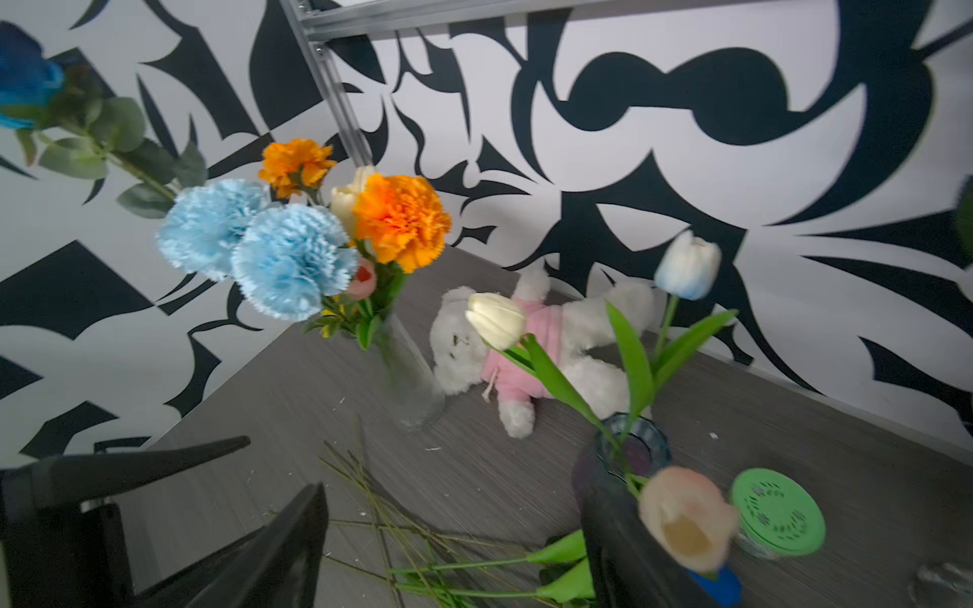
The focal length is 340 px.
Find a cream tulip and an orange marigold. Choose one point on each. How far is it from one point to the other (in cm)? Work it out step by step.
Cream tulip: pixel (498, 319), depth ~ 23.5 cm
Orange marigold: pixel (403, 220), depth ~ 24.5 cm
Offset in the image plane ~ 9.4 cm
Depth offset = 24.5 - 23.5 = 1.0 cm
Distance = sqrt(offset in the image plane**2 + depth offset**2) = sqrt(9.4**2 + 1.0**2) = 9.5 cm
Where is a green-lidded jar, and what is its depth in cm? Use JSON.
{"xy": [782, 520], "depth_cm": 31.4}
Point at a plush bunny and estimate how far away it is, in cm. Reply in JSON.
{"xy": [572, 328], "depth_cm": 45.0}
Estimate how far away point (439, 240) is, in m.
0.259
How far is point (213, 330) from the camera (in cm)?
67.3
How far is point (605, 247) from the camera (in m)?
0.516
